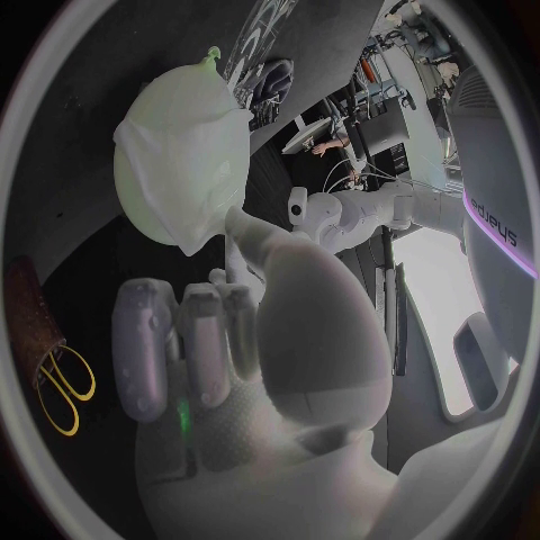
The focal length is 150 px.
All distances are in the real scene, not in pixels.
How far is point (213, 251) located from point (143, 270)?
390 mm

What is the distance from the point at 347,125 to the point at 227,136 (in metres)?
1.463

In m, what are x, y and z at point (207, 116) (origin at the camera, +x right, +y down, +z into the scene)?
(-0.046, -0.096, 0.090)

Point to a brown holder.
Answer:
(27, 302)

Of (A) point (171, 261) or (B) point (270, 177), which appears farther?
(B) point (270, 177)

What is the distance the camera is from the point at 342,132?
135.1 centimetres

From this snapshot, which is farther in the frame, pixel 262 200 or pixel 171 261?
pixel 262 200

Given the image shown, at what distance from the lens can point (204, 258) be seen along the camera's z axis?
2.443 ft

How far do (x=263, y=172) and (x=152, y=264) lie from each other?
1.609m

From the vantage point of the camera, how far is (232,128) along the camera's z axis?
112mm

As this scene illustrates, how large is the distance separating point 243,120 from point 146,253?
1.955 ft

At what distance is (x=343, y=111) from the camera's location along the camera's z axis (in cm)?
54.1

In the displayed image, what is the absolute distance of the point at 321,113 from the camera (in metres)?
1.189

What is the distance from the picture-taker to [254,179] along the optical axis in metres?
1.495

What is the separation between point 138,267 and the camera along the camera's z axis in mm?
462

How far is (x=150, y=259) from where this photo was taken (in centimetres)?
50.8

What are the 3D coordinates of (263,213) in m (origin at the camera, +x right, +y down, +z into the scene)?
(-0.020, -0.450, 1.465)

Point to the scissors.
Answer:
[57, 385]

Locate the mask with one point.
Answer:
(183, 152)
